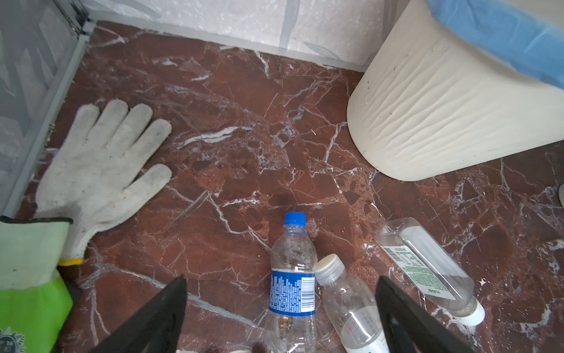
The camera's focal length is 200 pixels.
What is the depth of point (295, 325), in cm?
22.0
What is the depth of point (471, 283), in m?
0.27
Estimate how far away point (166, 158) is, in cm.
30.0
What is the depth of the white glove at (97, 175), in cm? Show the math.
Actual size: about 14.0 cm
Edge pixels: (64, 139), (133, 214)
Apparent size = sqrt((133 - 64)^2 + (214 - 139)^2) = 102 px
Distance = focal length * actual size / apparent size = 200 * 14.0 / 102 = 27.5 cm
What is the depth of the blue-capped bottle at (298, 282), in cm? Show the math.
Actual size: about 5.3 cm
Edge pixels: (270, 282), (315, 282)
Apparent size = 315 - 270 = 45 px
Distance = focal length * actual size / apparent size = 200 * 5.3 / 45 = 23.6 cm
